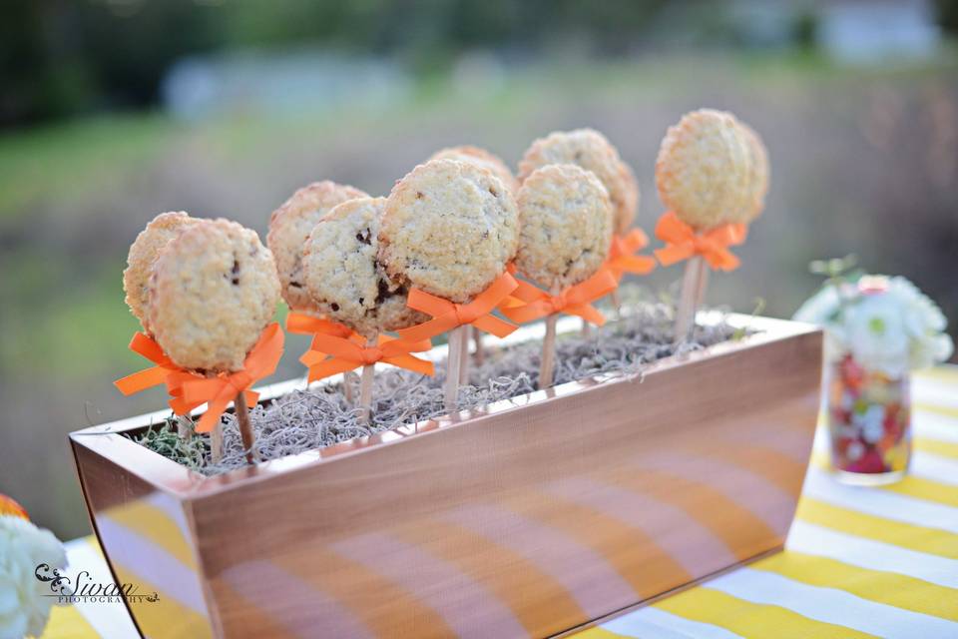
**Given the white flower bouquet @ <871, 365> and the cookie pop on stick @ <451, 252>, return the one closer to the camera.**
The cookie pop on stick.

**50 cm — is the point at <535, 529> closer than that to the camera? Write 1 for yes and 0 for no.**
0

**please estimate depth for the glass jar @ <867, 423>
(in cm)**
93.8 cm.

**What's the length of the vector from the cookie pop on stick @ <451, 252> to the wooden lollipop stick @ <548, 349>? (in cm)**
10.2 cm.

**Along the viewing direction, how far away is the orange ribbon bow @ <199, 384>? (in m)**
0.713 m.

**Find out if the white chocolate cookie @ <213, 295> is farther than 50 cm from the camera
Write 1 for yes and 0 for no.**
1

